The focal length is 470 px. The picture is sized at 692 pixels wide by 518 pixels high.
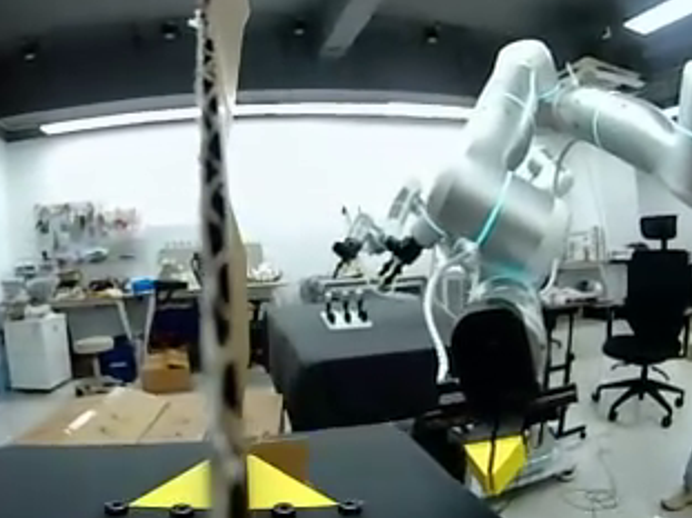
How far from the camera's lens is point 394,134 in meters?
5.38

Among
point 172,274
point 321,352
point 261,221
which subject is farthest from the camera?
point 261,221

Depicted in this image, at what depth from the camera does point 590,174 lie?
5916 millimetres

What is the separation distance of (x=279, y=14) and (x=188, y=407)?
12.821 ft

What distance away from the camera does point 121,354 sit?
11.785 feet

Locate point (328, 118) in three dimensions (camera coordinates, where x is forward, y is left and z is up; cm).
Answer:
(517.6, 15.5, 158.3)

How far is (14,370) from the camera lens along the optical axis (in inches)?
119.71

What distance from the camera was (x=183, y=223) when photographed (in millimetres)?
4673

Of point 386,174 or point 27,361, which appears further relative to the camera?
point 386,174

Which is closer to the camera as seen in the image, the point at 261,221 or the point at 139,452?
the point at 139,452

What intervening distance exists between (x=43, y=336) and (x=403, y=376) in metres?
3.13

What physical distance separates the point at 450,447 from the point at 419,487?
1.36 meters

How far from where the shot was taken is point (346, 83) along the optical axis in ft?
15.47

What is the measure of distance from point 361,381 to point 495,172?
0.85 m

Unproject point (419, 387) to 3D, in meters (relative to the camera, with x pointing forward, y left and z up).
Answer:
(1.288, -0.217, -0.357)

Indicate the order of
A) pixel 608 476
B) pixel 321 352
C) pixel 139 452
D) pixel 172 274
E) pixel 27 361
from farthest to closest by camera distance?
pixel 172 274 > pixel 27 361 > pixel 608 476 > pixel 321 352 > pixel 139 452

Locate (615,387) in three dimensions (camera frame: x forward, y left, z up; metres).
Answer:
(2.669, -1.834, -0.783)

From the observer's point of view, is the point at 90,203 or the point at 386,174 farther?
the point at 386,174

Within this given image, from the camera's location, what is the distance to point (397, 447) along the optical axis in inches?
25.24

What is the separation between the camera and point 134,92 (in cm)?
413.0

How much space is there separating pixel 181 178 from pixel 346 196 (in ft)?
5.86

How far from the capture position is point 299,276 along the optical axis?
494.0cm

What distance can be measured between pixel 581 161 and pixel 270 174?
4.37m
